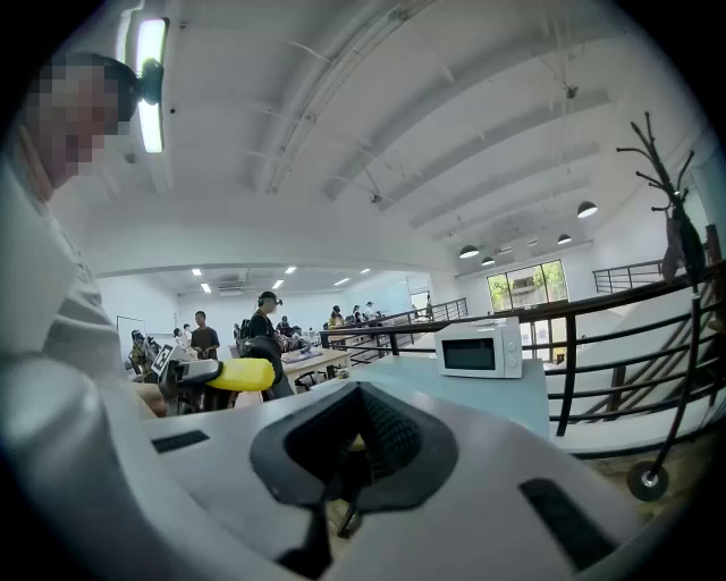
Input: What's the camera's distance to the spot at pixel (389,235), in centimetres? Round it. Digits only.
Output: 424
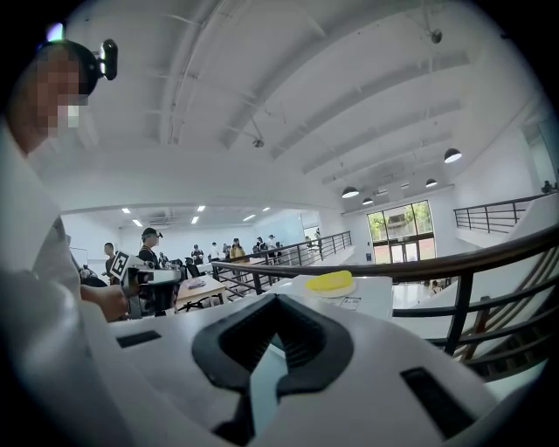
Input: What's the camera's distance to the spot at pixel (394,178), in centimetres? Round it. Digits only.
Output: 450
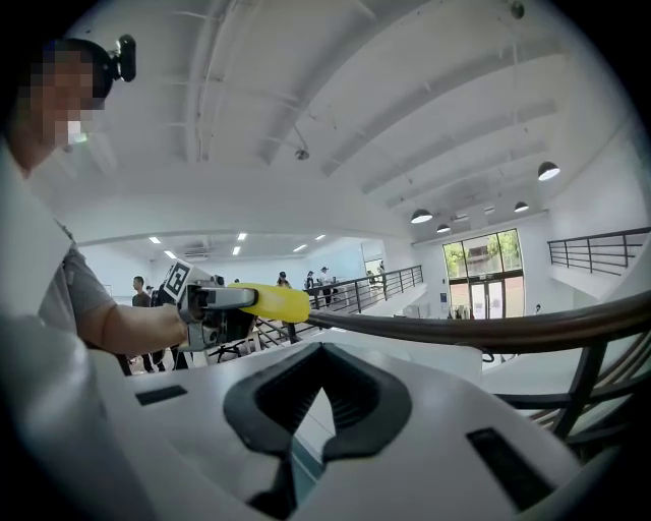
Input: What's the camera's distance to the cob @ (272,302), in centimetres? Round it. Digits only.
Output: 22
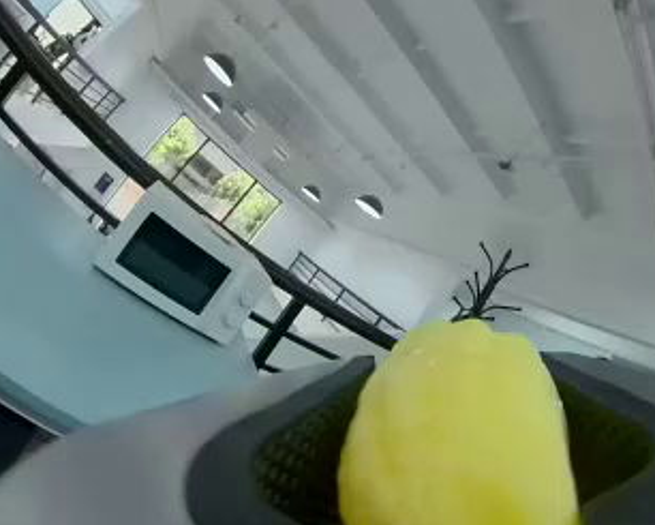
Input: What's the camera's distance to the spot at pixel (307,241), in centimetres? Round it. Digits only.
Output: 831
